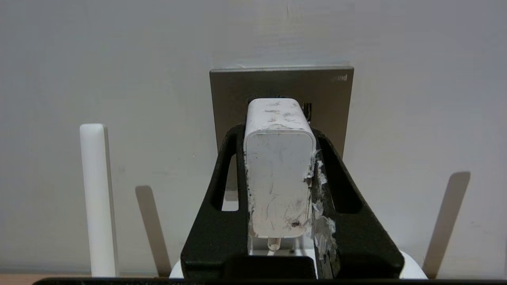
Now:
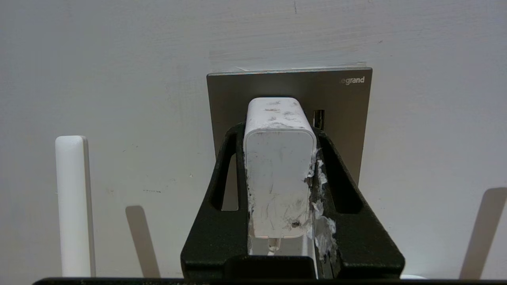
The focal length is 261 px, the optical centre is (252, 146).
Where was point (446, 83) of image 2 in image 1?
[419, 81]
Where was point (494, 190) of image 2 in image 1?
[459, 174]
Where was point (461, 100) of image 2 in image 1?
[431, 96]
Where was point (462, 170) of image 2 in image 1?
[432, 157]
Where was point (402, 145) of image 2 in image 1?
[380, 135]
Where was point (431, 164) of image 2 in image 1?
[405, 151]
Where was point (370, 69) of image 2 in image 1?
[352, 69]
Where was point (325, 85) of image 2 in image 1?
[313, 82]
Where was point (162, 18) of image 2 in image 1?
[170, 20]
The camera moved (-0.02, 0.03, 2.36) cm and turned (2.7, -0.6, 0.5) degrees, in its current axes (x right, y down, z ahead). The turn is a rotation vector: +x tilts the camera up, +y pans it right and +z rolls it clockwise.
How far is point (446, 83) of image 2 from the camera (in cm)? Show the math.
Match in image 1: (419, 81)
Lens distortion: small
Without the rotation = (419, 81) rotated by (-2.7, 0.6, -0.5) degrees = (421, 92)
Disparity in x = 421 − 446 = -25 px
Pixels from centre = 421 − 252 = 169 px
Depth = (focal length × move right − pixels from centre × move ahead) / disparity = (261 × (-0.02) − 169 × 2.36) / (-25) = (-5.22 − 398.84) / (-25) = -404.06 / (-25) = 16.2 cm
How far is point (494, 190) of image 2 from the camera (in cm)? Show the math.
Match in image 1: (459, 174)
Lens distortion: small
Without the rotation = (459, 174) rotated by (-2.7, 0.6, -0.5) degrees = (465, 185)
Disparity in x = 465 − 494 = -29 px
Pixels from centre = 465 − 252 = 213 px
Depth = (focal length × move right − pixels from centre × move ahead) / disparity = (261 × (-0.02) − 213 × 2.36) / (-29) = (-5.22 − 502.68) / (-29) = -507.9 / (-29) = 17.5 cm
